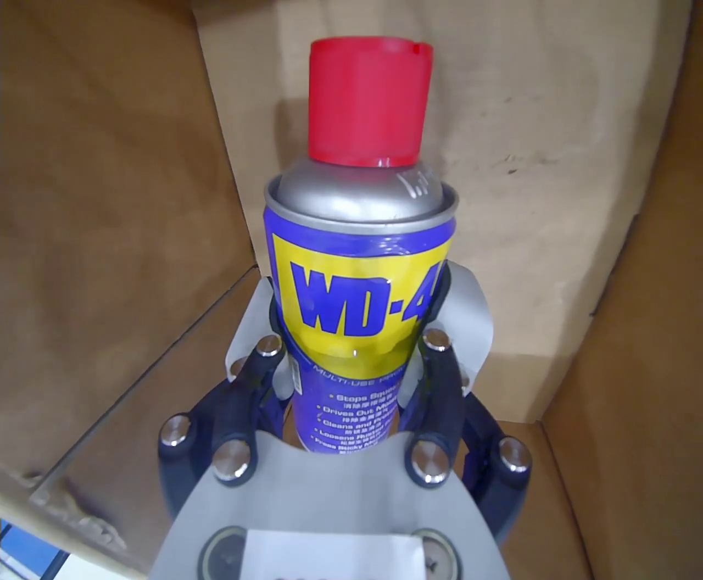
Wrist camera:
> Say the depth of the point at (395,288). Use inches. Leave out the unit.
3.0
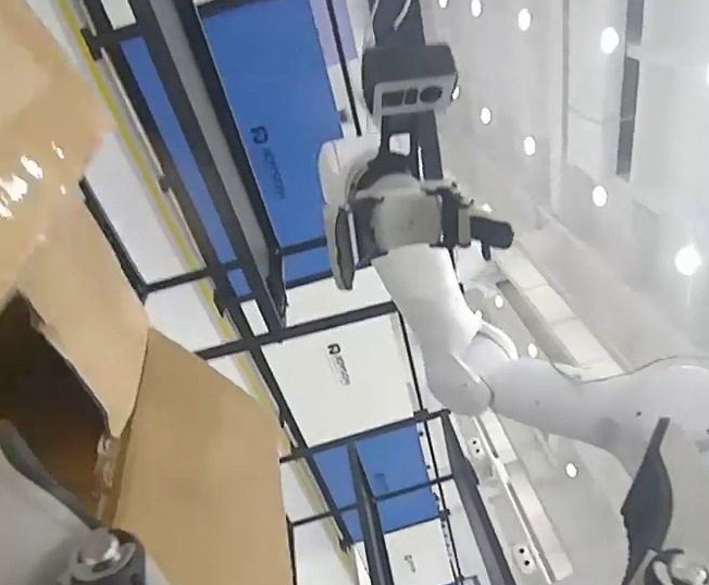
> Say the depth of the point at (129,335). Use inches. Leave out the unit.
12.7
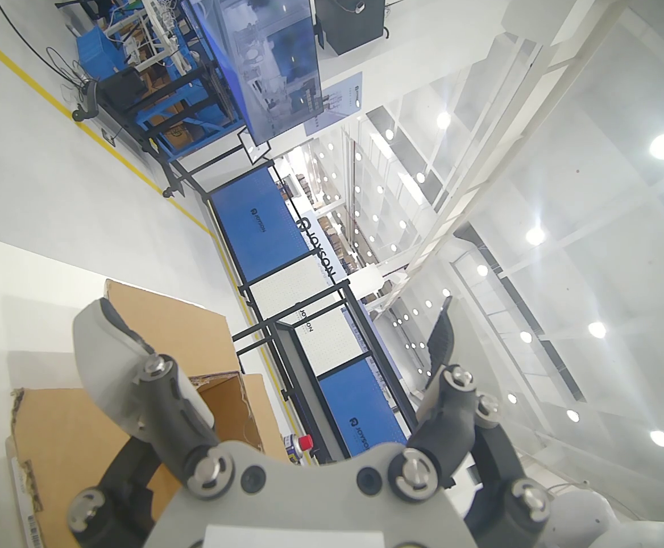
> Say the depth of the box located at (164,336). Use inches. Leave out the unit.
13.2
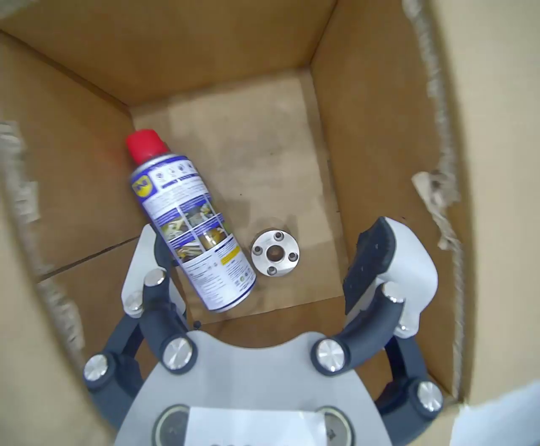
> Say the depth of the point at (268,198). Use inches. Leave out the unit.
9.8
